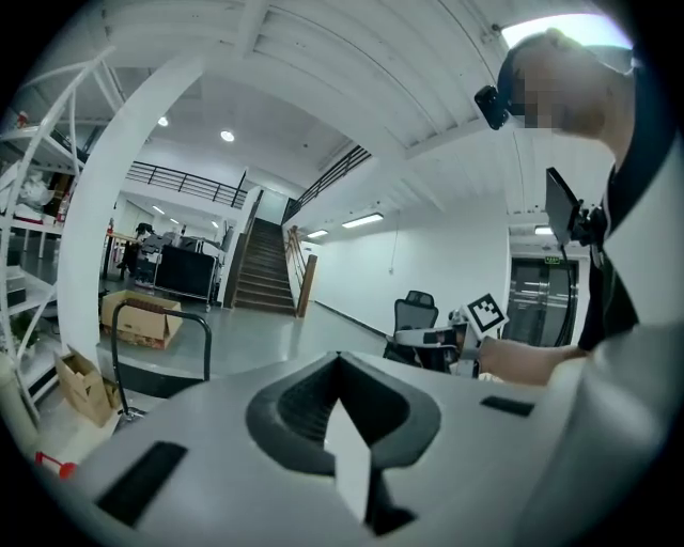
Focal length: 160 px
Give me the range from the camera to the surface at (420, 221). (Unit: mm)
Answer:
2747 millimetres
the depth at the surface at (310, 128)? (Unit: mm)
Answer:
4285 millimetres
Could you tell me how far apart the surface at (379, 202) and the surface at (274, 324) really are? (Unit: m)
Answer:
2.987 metres
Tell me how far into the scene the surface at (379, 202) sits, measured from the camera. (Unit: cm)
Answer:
306.7 centimetres
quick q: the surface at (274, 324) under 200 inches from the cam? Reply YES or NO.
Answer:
YES
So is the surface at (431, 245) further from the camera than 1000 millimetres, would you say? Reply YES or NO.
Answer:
YES
